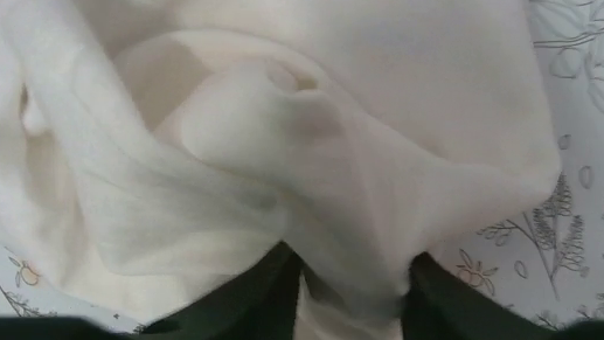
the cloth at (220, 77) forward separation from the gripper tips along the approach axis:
25 millimeters
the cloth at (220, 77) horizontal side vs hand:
left
